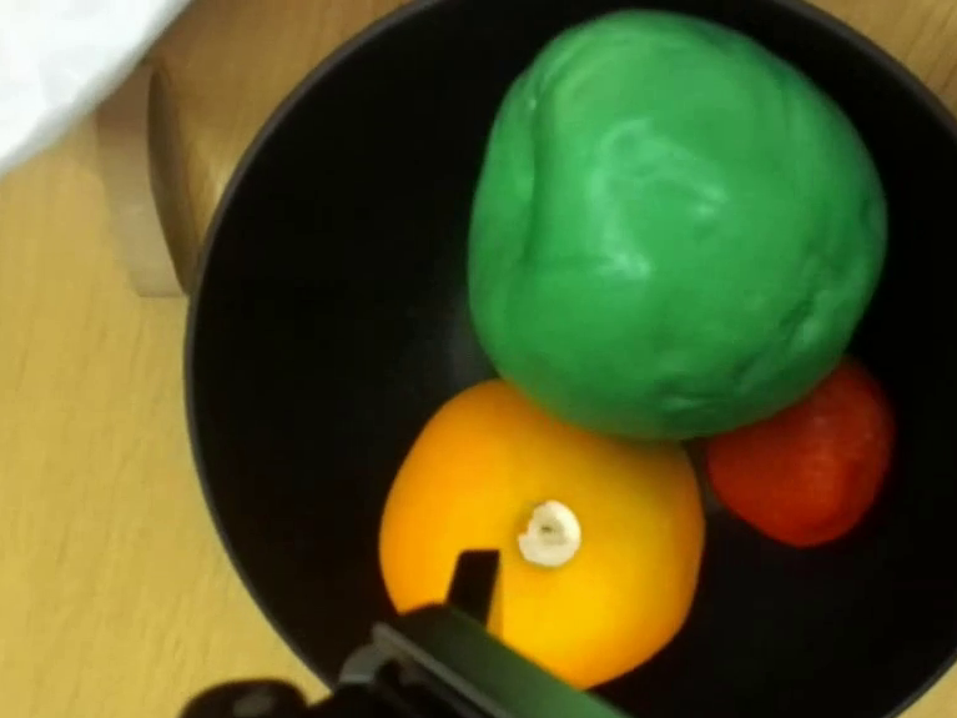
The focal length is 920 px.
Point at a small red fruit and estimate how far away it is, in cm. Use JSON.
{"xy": [804, 463], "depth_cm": 20.6}
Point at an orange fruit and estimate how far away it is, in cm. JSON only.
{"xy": [600, 586], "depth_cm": 19.8}
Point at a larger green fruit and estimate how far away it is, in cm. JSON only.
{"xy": [673, 225], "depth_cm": 14.1}
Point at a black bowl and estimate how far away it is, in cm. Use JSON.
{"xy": [336, 251], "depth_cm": 20.6}
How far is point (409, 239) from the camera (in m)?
0.219
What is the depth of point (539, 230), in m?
0.147
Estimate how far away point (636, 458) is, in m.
0.202
